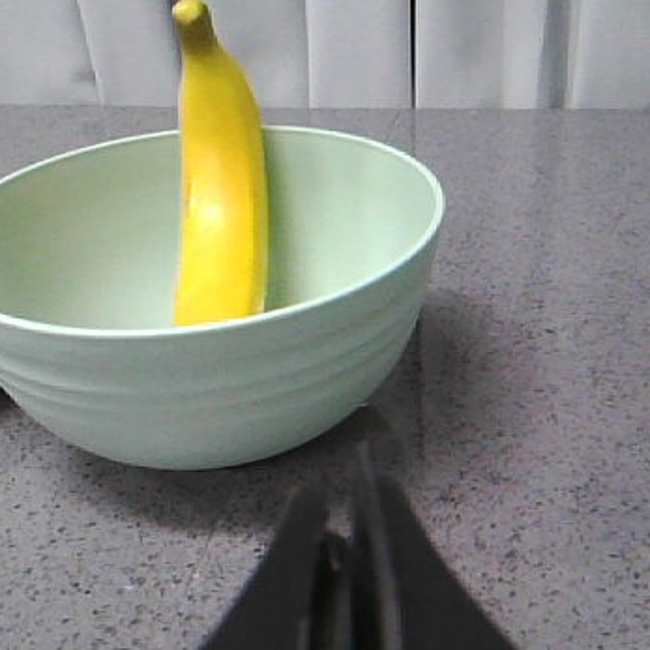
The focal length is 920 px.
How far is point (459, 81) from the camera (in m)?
0.763
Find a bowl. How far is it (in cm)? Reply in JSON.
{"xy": [55, 265], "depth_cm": 42.0}
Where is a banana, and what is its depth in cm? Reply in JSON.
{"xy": [225, 195], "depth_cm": 40.7}
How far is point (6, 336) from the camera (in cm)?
29.7
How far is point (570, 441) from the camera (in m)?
0.377
